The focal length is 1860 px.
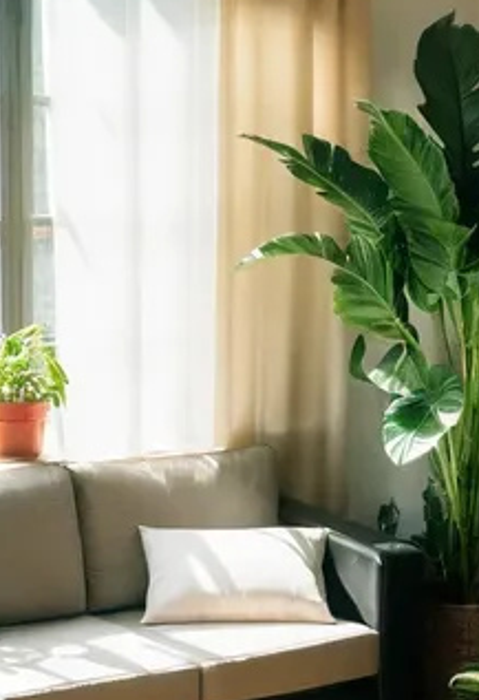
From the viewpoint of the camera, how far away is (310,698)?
4.42 metres

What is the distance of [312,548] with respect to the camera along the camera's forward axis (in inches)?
186

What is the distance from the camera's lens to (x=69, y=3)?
478cm

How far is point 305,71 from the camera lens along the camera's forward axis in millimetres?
5098

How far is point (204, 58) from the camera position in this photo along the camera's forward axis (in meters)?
4.99

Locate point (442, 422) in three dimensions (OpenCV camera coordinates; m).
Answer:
(0.48, 0.17, 4.46)

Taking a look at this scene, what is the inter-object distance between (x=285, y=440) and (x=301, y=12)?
3.81ft

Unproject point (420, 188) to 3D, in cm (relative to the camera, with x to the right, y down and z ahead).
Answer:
(43, -38, 450)

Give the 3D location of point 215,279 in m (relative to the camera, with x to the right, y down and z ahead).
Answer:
(-0.07, -0.19, 5.02)

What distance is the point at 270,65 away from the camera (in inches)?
199

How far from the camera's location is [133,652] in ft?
14.1

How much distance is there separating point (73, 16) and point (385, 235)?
38.0 inches

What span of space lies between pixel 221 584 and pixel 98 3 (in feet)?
4.96

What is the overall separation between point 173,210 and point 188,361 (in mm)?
405

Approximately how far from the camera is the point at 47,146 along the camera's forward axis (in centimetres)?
487

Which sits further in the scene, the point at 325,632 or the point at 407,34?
the point at 407,34

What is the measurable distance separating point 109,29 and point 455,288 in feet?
3.66

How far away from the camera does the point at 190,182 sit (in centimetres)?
500

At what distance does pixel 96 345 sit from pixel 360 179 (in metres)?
0.81
